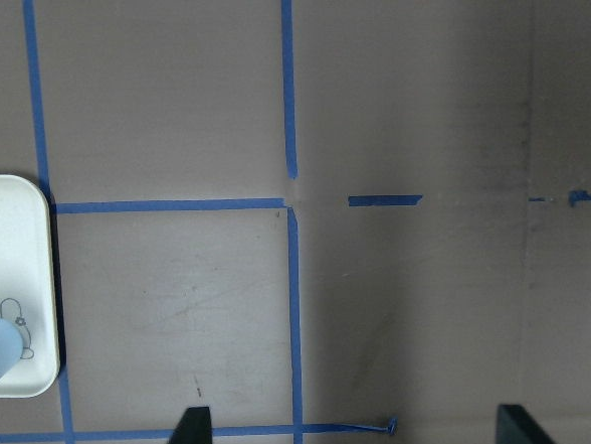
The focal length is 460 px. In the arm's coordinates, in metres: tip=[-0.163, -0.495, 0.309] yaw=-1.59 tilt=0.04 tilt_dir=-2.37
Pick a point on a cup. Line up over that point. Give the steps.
Cup: pixel (8, 336)
Going straight down, the gripper lands at: (324, 259)
Error right in the image ≈ -0.306 m
Error up in the image ≈ -0.068 m
Image right, in the arm's axes = (cos(yaw), sin(yaw)) = (cos(-1.59), sin(-1.59)) = (-0.019, -1.000)
Image up, in the arm's axes = (-sin(yaw), cos(yaw)) = (1.000, -0.019)
Move = error right · image right + error up · image up = -0.306 · (-0.019, -1.000) + (-0.068) · (1.000, -0.019) = (-0.062, 0.307) m
New position = tip + move = (-0.163, -0.495) + (-0.062, 0.307) = (-0.225, -0.188) m
Distance to move = √((-0.062)² + 0.307²) = 0.313 m
Lined up before the move (within 0.02 m)? 0.313 ≥ 0.02, so no
